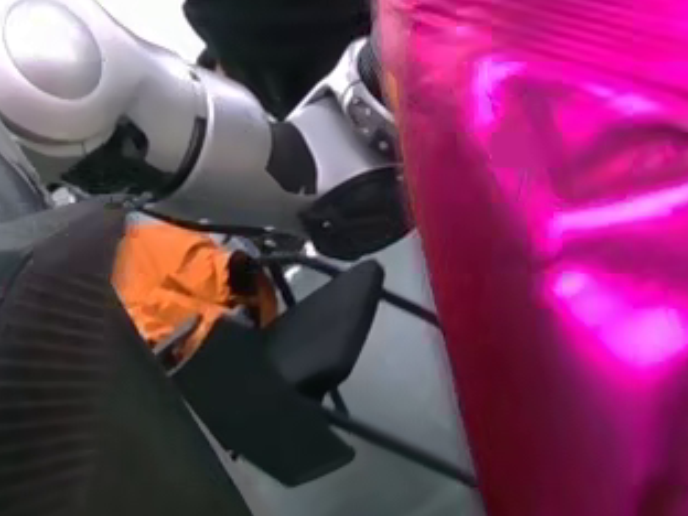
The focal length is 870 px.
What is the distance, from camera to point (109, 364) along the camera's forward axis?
81 mm

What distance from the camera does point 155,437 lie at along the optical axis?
0.08 m

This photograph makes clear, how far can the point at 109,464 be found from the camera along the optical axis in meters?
0.08

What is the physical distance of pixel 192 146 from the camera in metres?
0.34

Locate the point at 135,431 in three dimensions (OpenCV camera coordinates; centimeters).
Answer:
(-1.9, 1.5, 8.0)

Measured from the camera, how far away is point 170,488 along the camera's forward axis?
3.21 inches

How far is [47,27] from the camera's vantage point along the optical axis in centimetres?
29.2

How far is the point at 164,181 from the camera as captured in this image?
345mm

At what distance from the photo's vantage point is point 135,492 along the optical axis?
0.257 feet

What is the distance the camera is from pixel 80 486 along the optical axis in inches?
2.88
